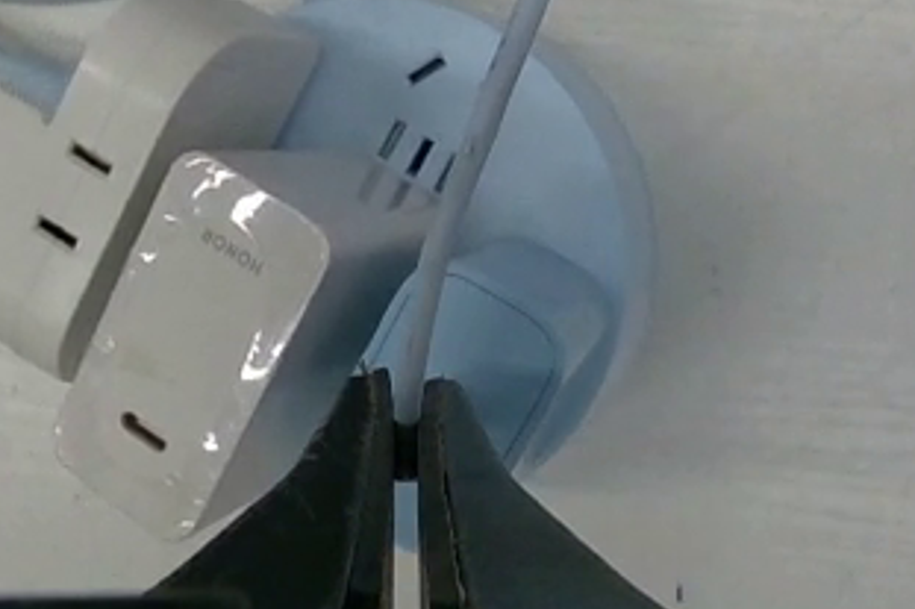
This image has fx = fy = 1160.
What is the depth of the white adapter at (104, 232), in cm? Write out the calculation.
True span ≈ 6.4 cm
Opposite edges: (33, 364), (232, 0)
Apparent span = √((232 − 33)² + (364 − 0)²) = 415 px
Distance = focal length × true span ÷ apparent span = 1160 × 6.4 ÷ 415 = 17.9 cm
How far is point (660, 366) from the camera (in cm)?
26.6
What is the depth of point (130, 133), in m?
0.17
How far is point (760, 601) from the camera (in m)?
0.27
